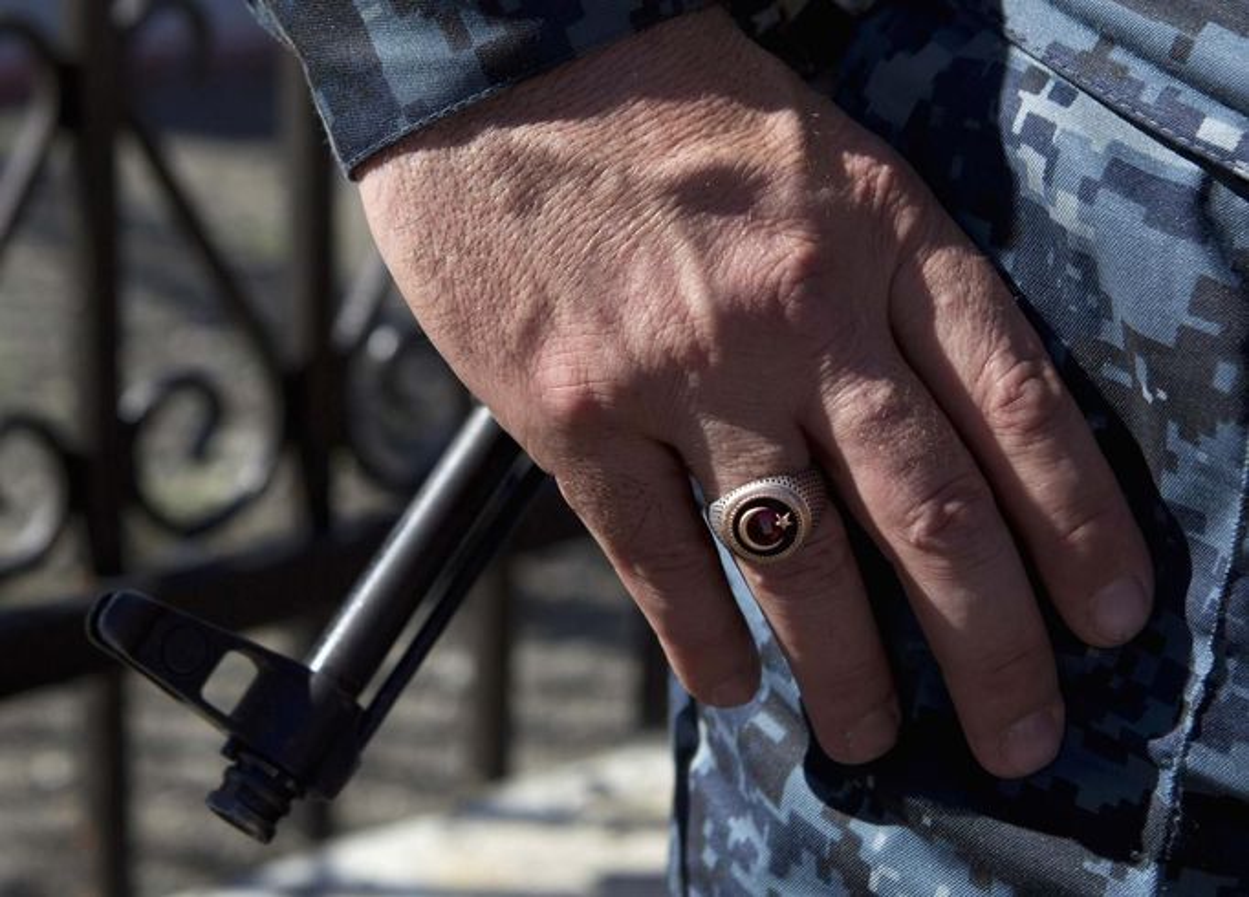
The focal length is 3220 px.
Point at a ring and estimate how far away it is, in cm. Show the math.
Pixel: (770, 515)
Opposite edges: (716, 537), (825, 491)
Span in pixels = sqrt((825 - 716)^2 + (537 - 491)^2) = 118 px
True span: about 2.3 cm
Depth = focal length * true span / span in pixels = 3220 * 2.3 / 118 = 62.8 cm
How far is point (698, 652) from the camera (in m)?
0.672
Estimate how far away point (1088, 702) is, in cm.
65.3
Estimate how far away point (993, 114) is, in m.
0.643
